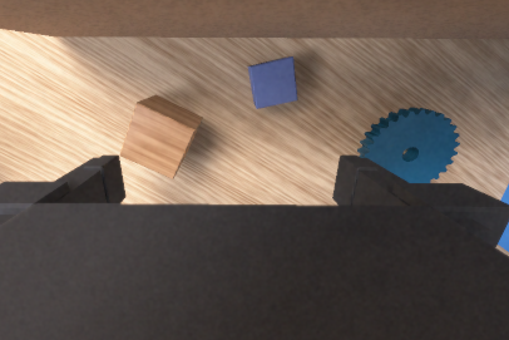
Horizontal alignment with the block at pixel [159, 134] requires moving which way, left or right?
Looks like left.

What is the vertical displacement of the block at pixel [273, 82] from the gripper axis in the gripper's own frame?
Shift 46 mm up to line up.

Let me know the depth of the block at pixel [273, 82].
The depth is 111 mm.

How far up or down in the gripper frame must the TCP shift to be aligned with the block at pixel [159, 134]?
I'd say 21 mm up.

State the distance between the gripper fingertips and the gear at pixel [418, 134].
108 mm from the fingertips.

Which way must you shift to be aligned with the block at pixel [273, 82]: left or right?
Confirmed: right.

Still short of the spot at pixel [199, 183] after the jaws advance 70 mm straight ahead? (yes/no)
no

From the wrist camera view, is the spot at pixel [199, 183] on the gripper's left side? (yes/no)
yes

